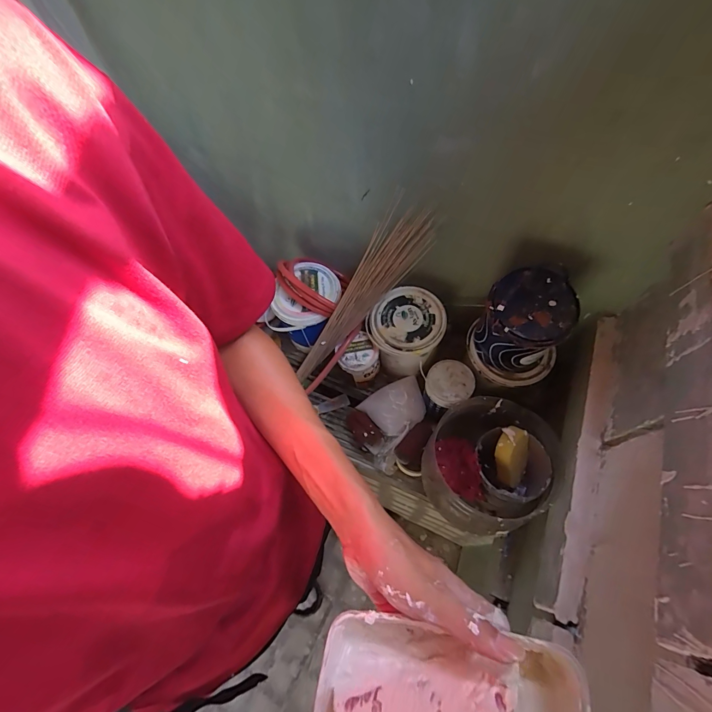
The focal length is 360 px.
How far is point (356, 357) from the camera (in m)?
0.850
